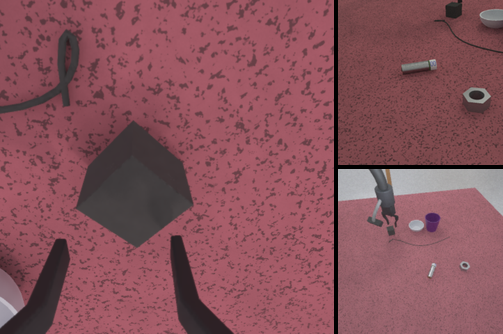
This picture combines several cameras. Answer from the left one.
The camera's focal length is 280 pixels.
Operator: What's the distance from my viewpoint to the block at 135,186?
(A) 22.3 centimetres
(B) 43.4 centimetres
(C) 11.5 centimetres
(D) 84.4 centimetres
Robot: C
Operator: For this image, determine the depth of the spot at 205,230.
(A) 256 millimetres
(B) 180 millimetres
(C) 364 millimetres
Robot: B
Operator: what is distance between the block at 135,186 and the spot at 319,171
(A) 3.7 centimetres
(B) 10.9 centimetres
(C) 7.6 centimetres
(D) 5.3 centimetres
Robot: B
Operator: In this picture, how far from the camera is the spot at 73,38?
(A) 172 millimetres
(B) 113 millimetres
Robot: B
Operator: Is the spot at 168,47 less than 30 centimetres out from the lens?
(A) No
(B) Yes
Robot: B
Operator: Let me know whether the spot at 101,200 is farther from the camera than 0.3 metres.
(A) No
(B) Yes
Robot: A
